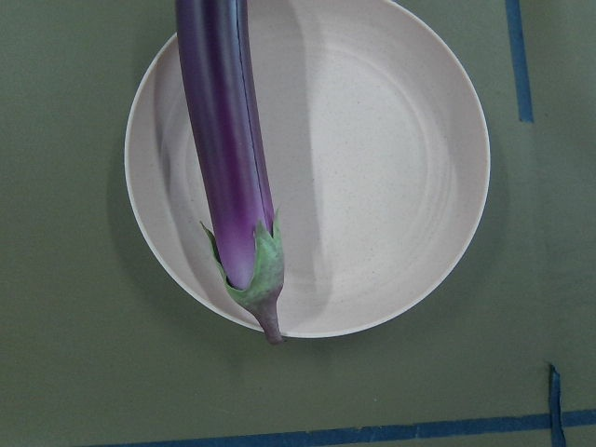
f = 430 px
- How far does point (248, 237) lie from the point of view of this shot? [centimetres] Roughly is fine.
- Approximately 24 centimetres
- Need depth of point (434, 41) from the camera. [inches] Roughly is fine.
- Approximately 11 inches
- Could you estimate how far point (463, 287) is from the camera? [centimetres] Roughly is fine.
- Approximately 29 centimetres
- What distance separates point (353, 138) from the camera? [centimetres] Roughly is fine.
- Approximately 30 centimetres
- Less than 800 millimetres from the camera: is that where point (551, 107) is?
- Yes
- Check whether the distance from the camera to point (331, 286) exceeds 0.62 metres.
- No
